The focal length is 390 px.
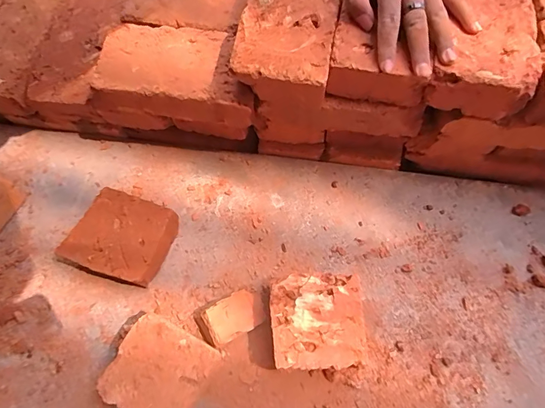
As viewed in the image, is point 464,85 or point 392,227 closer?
point 464,85

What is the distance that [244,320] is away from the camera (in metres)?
0.465

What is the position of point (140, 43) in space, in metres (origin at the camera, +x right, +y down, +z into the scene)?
(-0.164, -0.200, 0.481)

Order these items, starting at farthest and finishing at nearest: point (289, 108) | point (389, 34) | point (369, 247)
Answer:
point (369, 247), point (289, 108), point (389, 34)

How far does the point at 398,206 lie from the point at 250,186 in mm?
205

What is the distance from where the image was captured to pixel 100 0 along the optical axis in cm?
56.8

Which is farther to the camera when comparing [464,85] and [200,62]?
[200,62]

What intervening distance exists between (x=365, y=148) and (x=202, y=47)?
9.77 inches

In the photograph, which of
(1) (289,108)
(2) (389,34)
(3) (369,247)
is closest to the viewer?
(2) (389,34)

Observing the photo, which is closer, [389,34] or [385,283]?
[389,34]

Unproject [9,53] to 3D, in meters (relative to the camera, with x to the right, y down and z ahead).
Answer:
(-0.379, -0.217, 0.558)

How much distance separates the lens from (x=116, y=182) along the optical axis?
56.8 centimetres

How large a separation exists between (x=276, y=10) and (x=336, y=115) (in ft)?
0.440

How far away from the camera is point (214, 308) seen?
0.462 metres

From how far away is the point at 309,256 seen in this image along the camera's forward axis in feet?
1.670

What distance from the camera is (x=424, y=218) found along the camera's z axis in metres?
0.519

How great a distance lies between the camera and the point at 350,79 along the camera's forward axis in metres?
0.411

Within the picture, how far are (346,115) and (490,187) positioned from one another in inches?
9.37

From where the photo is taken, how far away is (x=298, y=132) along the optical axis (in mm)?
519

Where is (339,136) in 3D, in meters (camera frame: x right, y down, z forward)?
(0.091, -0.091, 0.524)

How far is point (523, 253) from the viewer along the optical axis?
0.494 metres

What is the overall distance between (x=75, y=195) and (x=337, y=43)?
0.421 meters

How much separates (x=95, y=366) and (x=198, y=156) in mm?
306
